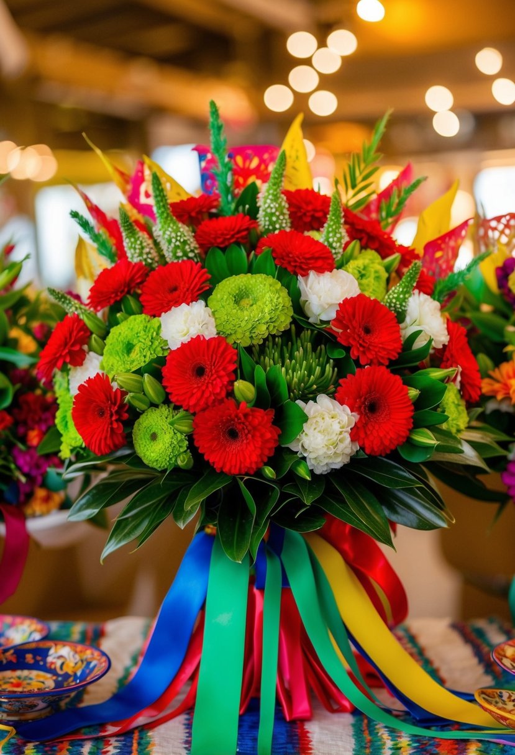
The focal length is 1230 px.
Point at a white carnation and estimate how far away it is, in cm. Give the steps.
Pixel: (325, 435)
Endpoints: (323, 474), (328, 395)
Apparent size = √((328 − 323)² + (474 − 395)²) = 79 px
Actual size ≈ 7.8 cm
Depth = focal length × actual size / apparent size = 1230 × 7.8 / 79 = 121.4 cm
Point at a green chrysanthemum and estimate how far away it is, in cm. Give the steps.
Pixel: (65, 416)
Endpoints: (59, 372), (70, 454)
Apparent size = √((70 − 59)² + (454 − 372)²) = 83 px
Actual size ≈ 9.2 cm
Depth = focal length × actual size / apparent size = 1230 × 9.2 / 83 = 136.3 cm
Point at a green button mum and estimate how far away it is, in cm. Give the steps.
Pixel: (250, 308)
Endpoints: (210, 310), (291, 307)
Apparent size = √((291 − 210)² + (310 − 307)²) = 81 px
Actual size ≈ 8.3 cm
Depth = focal length × actual size / apparent size = 1230 × 8.3 / 81 = 126.0 cm
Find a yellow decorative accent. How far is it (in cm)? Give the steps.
Pixel: (296, 158)
Endpoints: (298, 188), (299, 112)
Apparent size = √((299 − 298)² + (188 − 112)²) = 76 px
Actual size ≈ 8.9 cm
Depth = focal length × actual size / apparent size = 1230 × 8.9 / 76 = 144.0 cm
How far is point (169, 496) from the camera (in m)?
1.309
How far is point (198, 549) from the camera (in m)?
1.375
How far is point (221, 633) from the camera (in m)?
1.309
